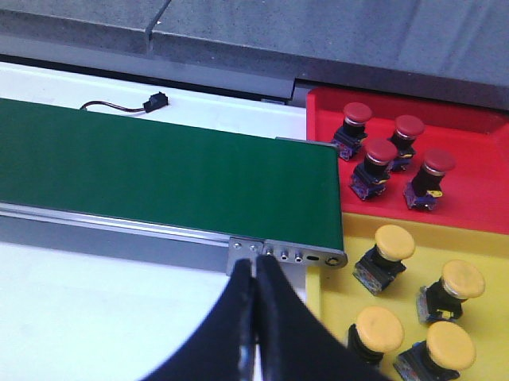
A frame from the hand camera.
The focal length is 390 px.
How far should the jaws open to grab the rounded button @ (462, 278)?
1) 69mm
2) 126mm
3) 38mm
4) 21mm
3)
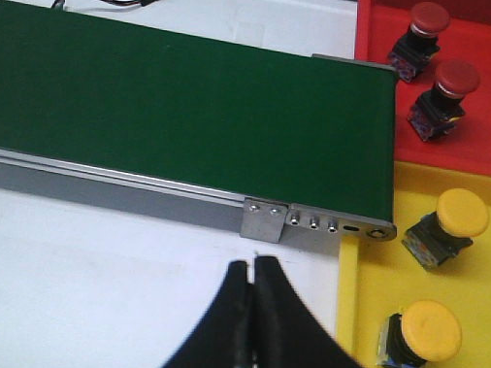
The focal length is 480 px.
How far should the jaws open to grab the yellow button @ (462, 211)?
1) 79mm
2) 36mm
2)
